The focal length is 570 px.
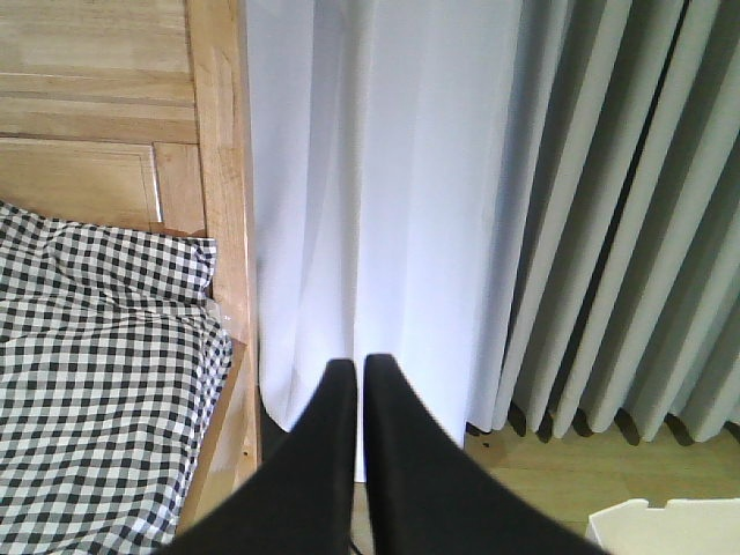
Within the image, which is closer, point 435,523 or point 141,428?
point 435,523

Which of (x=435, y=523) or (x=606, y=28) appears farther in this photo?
(x=606, y=28)

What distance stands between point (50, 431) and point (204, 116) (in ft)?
1.417

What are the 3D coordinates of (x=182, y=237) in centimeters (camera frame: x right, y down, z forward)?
(-27.2, -2.5, 88.3)

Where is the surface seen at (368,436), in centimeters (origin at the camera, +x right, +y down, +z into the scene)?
(0.2, 3.2, 10.2)

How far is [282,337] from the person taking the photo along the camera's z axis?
103.4cm

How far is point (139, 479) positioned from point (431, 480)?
601mm

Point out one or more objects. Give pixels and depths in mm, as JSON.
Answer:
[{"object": "white curtain", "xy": [382, 197], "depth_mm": 913}, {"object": "bed", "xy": [109, 346], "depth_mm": 708}]

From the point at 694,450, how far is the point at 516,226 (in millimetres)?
773

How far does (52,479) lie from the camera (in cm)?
57.3

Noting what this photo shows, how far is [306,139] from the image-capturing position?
93.6 cm

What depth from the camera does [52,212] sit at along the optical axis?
860 millimetres

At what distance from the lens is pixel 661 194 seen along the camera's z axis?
3.594 ft

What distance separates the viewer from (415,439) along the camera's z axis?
8.4 centimetres

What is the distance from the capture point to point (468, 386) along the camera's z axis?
1.081 metres

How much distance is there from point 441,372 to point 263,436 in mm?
371

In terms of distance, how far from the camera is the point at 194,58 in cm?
75.2

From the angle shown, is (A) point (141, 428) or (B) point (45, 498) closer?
(B) point (45, 498)
